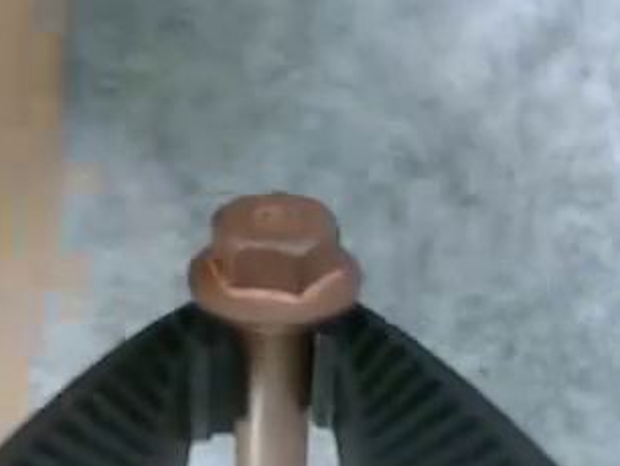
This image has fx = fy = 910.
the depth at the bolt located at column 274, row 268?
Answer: 11.4 centimetres
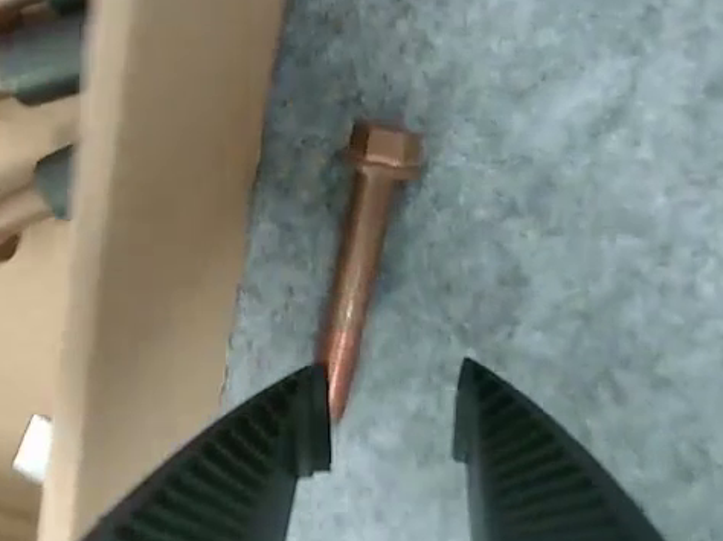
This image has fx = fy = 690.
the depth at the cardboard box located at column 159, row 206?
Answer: 12.7 centimetres
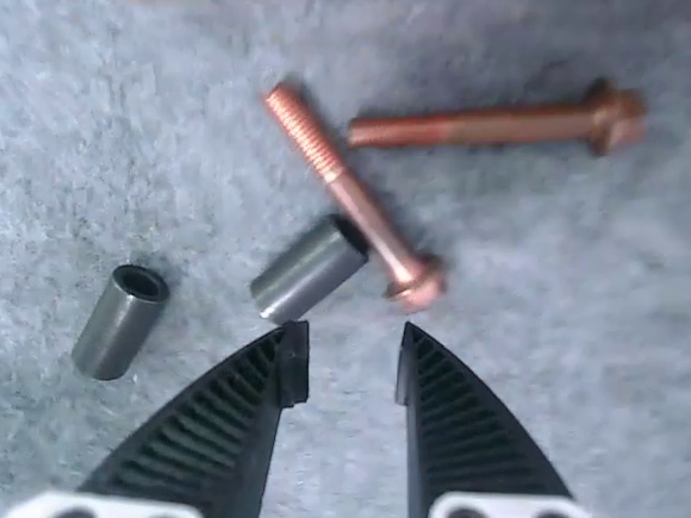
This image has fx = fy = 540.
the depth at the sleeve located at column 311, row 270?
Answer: 15.3 centimetres
